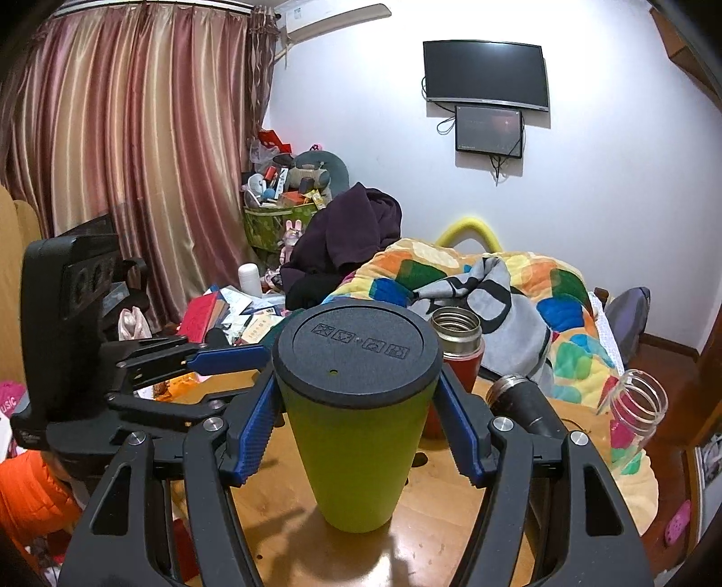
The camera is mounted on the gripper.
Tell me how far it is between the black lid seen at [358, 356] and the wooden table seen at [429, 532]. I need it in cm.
19.1 cm.
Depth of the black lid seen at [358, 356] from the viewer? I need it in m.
0.094 m.
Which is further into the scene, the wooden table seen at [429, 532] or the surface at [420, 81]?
The surface at [420, 81].
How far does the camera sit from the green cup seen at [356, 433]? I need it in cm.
8.6 cm.
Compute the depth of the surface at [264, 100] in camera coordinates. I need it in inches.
70.1 in.
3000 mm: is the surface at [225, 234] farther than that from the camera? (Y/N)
N.
